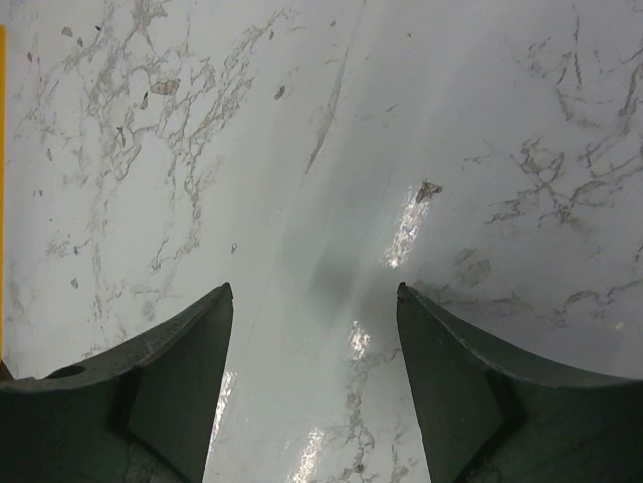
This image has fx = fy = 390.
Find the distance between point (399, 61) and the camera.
The depth is 150 mm.
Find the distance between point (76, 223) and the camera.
The depth is 287 mm.
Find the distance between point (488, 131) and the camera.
The depth is 134 mm.
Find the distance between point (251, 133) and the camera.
The depth is 192 mm.
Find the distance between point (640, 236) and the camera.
The depth is 113 mm.
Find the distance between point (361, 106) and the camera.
The depth is 160 mm.
